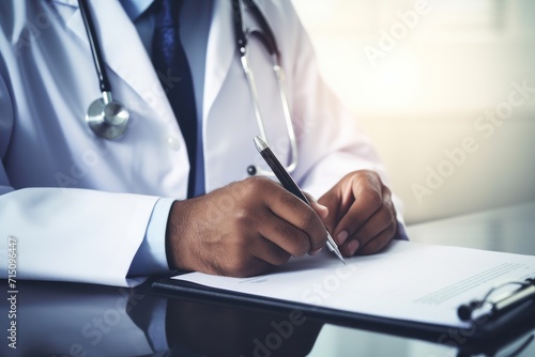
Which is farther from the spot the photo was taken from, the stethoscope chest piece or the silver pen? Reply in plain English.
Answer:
Of the stethoscope chest piece and the silver pen, the one farther from the camera is the stethoscope chest piece.
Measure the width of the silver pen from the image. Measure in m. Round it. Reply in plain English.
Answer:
The breadth of the silver pen is about 0.01 metres.
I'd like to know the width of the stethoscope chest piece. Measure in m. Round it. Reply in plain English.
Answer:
To grasp the stethoscope chest piece, the gripper must open about 0.04 metres.
